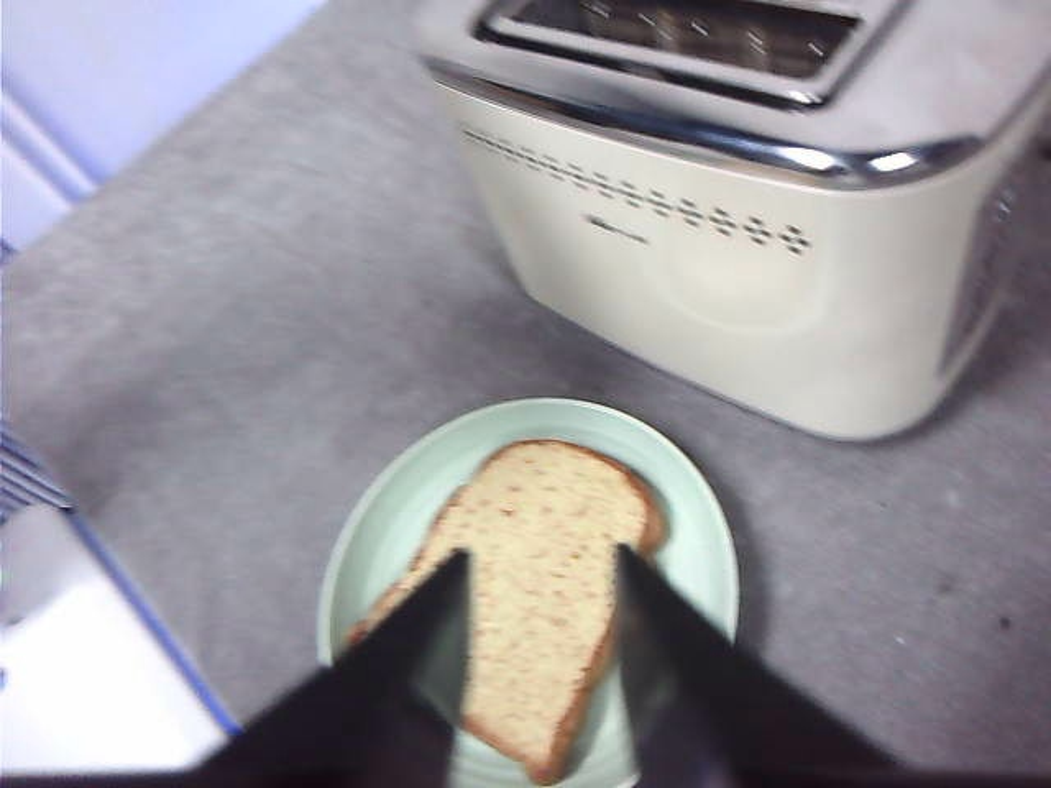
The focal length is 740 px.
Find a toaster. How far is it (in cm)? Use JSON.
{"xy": [767, 192], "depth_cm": 24.5}
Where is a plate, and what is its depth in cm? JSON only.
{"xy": [385, 529], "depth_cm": 39.4}
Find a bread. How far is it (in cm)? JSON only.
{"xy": [546, 509], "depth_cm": 36.3}
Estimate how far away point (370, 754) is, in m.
0.07
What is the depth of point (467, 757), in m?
0.33
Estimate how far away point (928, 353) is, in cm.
29.7
